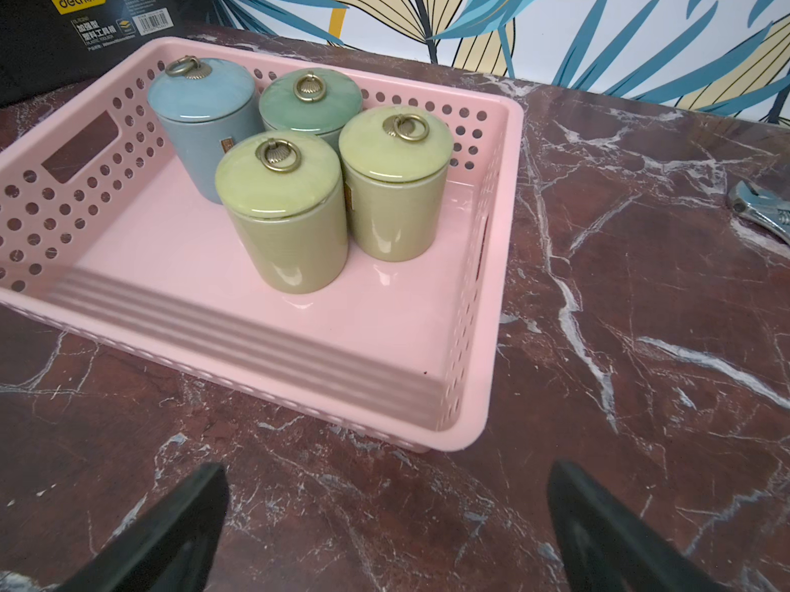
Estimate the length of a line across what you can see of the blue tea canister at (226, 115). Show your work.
Real size ≈ 7.5 cm
Opposite edges: (173, 145), (258, 98)
Size in pixels = √((258 − 173)² + (145 − 98)²) = 97 px
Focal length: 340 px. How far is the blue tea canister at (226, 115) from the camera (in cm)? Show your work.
Depth = focal length × real size ÷ size in pixels = 340 × 7.5 ÷ 97 = 26.3 cm
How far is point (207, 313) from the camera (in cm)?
26.4
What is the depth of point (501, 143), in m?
0.27
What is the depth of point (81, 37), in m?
0.40
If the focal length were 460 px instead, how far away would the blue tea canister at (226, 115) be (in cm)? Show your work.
Depth = focal length × real size ÷ size in pixels = 460 × 7.5 ÷ 97 = 35.6 cm
